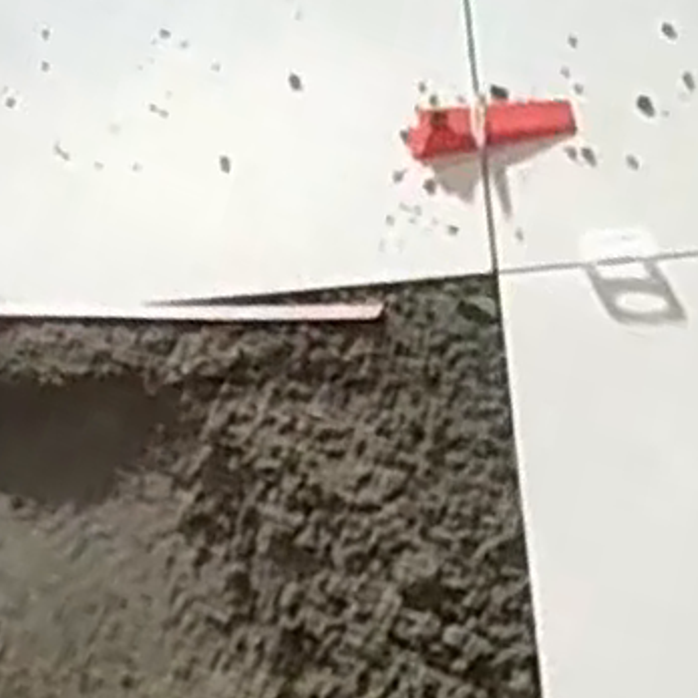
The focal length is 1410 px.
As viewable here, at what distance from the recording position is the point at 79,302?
712 millimetres

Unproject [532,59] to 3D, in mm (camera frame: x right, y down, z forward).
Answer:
(99, -157, 750)

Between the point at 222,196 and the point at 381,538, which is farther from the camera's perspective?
the point at 222,196

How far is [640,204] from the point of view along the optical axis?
2.274ft

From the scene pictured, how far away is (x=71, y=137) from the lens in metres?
0.76

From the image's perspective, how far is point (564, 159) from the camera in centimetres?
71.4

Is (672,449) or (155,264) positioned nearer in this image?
(672,449)

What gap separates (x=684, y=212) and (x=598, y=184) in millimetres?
46

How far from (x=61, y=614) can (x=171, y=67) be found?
301mm

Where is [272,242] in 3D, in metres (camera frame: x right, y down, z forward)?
(-0.038, -0.054, 0.708)

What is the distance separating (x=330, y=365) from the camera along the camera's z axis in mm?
674

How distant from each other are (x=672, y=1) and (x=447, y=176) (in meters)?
0.17

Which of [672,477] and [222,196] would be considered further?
[222,196]

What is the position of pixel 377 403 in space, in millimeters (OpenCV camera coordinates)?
(13, 24, 663)

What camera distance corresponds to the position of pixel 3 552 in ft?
2.22

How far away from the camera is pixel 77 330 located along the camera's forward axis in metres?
0.70

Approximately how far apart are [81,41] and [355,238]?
21.9cm

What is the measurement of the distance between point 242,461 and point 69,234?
16.9cm

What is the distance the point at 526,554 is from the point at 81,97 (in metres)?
0.35

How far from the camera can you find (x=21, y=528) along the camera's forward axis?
68.3 cm

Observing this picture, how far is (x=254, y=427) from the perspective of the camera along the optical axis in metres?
0.65
